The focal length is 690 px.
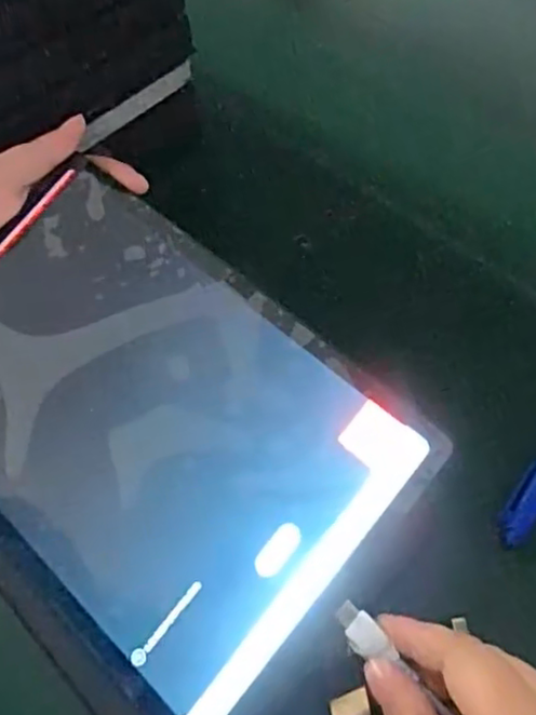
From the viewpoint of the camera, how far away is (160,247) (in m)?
0.327

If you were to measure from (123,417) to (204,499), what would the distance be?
0.172 ft

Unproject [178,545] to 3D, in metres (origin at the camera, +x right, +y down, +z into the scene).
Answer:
(-0.035, 0.074, 0.290)

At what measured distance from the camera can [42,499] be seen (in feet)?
1.024

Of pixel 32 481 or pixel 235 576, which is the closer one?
pixel 235 576

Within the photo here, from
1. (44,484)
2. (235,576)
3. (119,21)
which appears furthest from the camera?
(119,21)

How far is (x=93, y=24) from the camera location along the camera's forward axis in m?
0.379

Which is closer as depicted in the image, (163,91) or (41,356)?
(41,356)

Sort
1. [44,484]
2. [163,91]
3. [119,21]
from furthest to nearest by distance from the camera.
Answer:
[163,91]
[119,21]
[44,484]

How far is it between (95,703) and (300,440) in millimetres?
127

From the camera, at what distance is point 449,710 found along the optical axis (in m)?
0.250

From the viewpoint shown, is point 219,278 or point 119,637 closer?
point 119,637

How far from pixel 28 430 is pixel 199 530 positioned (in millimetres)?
93

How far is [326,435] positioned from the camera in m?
0.284

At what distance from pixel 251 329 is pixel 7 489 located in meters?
0.127

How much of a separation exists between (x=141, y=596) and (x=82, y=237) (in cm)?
16.7

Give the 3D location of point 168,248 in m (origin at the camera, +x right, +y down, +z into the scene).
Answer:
(-0.047, -0.052, 0.327)

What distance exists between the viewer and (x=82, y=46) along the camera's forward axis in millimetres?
382

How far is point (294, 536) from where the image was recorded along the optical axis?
0.277m

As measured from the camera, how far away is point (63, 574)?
0.990 ft

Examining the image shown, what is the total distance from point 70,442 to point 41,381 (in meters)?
0.033

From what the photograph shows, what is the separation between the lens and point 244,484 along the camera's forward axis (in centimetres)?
28.6

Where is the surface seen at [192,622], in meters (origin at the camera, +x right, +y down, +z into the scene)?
(-0.028, 0.101, 0.280)
